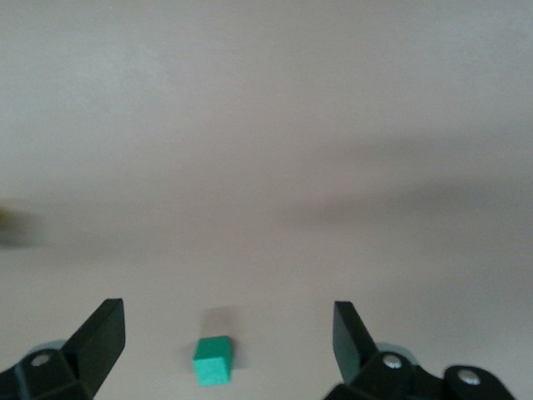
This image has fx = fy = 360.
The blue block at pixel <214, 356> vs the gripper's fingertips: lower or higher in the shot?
lower
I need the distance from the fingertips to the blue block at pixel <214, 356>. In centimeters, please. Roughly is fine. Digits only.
42
